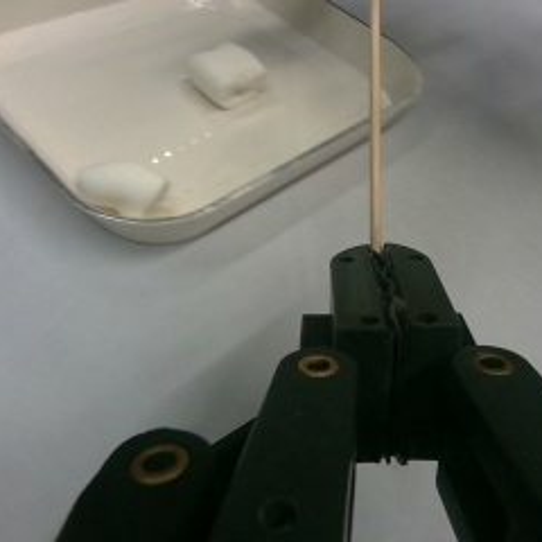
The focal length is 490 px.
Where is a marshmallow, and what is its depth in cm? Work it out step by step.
Position in the image: (224, 68)
Endpoints: (207, 53), (252, 97)
Apparent size = sqrt((252 - 207)^2 + (97 - 53)^2) = 63 px
True size ≈ 2.4 cm
Depth = focal length * true size / apparent size = 490 * 2.4 / 63 = 18.7 cm
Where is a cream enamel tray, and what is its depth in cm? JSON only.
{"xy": [71, 64], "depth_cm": 20.0}
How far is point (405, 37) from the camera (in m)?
0.257
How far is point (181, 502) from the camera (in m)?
0.052
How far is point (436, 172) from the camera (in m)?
0.199
